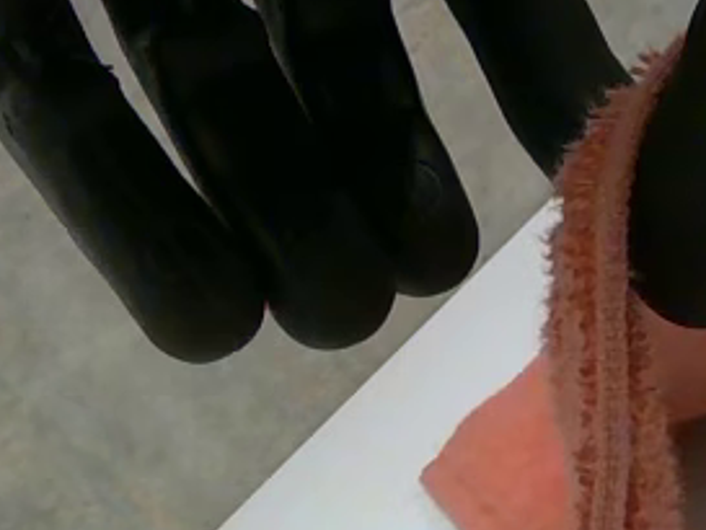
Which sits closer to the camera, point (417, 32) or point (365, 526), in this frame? point (365, 526)
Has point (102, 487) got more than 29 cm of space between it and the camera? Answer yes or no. yes
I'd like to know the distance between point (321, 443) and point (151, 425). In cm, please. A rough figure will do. roughly 10 cm
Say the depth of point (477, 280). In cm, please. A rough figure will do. roughly 61 cm
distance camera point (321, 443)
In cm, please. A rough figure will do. roughly 59 cm
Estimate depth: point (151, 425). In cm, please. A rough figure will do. roughly 59 cm
